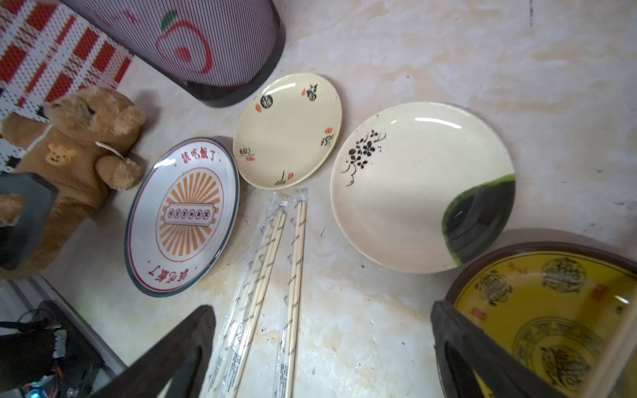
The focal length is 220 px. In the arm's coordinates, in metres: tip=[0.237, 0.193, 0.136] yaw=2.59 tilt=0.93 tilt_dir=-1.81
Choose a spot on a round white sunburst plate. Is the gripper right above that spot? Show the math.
Round white sunburst plate: at (182, 214)
Where the gripper would land: (373, 310)
Gap right in the picture ≈ -0.254 m
Gap up in the picture ≈ 0.108 m
Picture right, in the arm's axes = (cos(yaw), sin(yaw)) = (cos(2.59), sin(2.59)) = (-0.852, 0.524)
Picture up, in the arm's axes = (-sin(yaw), cos(yaw)) = (-0.524, -0.852)
Move = gap right × picture right + gap up × picture up = -0.254 × (-0.852, 0.524) + 0.108 × (-0.524, -0.852) = (0.160, -0.225) m
Target = tip + move = (0.237, 0.193) + (0.160, -0.225) = (0.397, -0.032) m
Length of the move = √(0.160² + (-0.225)²) = 0.276 m
Lined up (within 0.02 m)? 0.276 ≥ 0.02, so no
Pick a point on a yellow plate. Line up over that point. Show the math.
Yellow plate: at (542, 295)
Where the gripper would land: (373, 310)
Gap right in the picture ≈ 0.123 m
Gap up in the picture ≈ 0.012 m
Picture right, in the arm's axes = (cos(yaw), sin(yaw)) = (cos(2.59), sin(2.59)) = (-0.852, 0.524)
Picture up, in the arm's axes = (-sin(yaw), cos(yaw)) = (-0.524, -0.852)
Move = gap right × picture right + gap up × picture up = 0.123 × (-0.852, 0.524) + 0.012 × (-0.524, -0.852) = (-0.111, 0.054) m
Target = tip + move = (0.237, 0.193) + (-0.111, 0.054) = (0.126, 0.247) m
Length of the move = √((-0.111)² + 0.054²) = 0.123 m
Lined up before moving (within 0.02 m)? 0.123 ≥ 0.02, so no
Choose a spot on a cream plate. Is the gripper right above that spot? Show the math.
Cream plate: at (288, 129)
Where the gripper would land: (373, 310)
Gap right in the picture ≈ -0.091 m
Gap up in the picture ≈ 0.202 m
Picture right, in the arm's axes = (cos(yaw), sin(yaw)) = (cos(2.59), sin(2.59)) = (-0.852, 0.524)
Picture up, in the arm's axes = (-sin(yaw), cos(yaw)) = (-0.524, -0.852)
Move = gap right × picture right + gap up × picture up = -0.091 × (-0.852, 0.524) + 0.202 × (-0.524, -0.852) = (-0.028, -0.220) m
Target = tip + move = (0.237, 0.193) + (-0.028, -0.220) = (0.209, -0.027) m
Length of the move = √((-0.028)² + (-0.220)²) = 0.222 m
Lined up (within 0.02 m)? 0.222 ≥ 0.02, so no
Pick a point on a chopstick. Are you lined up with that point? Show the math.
Chopstick: at (302, 212)
Where the gripper would land: (373, 310)
Gap right in the picture ≈ -0.071 m
Gap up in the picture ≈ 0.093 m
Picture right, in the arm's axes = (cos(yaw), sin(yaw)) = (cos(2.59), sin(2.59)) = (-0.852, 0.524)
Picture up, in the arm's axes = (-sin(yaw), cos(yaw)) = (-0.524, -0.852)
Move = gap right × picture right + gap up × picture up = -0.071 × (-0.852, 0.524) + 0.093 × (-0.524, -0.852) = (0.012, -0.116) m
Target = tip + move = (0.237, 0.193) + (0.012, -0.116) = (0.249, 0.077) m
Length of the move = √(0.012² + (-0.116)²) = 0.117 m
Lined up (within 0.02 m)? 0.117 ≥ 0.02, so no
